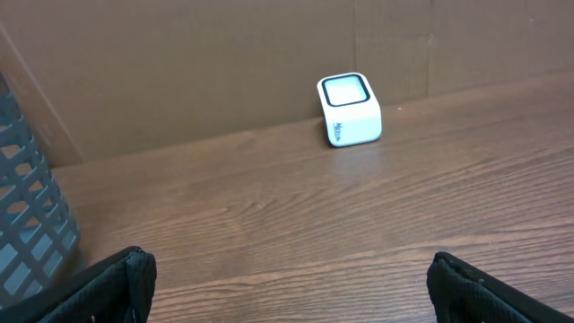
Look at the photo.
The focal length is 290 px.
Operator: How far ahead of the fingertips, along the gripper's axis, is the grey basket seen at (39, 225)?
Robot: ~155 millimetres.
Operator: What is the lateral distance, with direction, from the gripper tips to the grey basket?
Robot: Left: 244 millimetres.
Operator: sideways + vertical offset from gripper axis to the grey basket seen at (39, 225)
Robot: Left: 244 millimetres, then down: 108 millimetres.
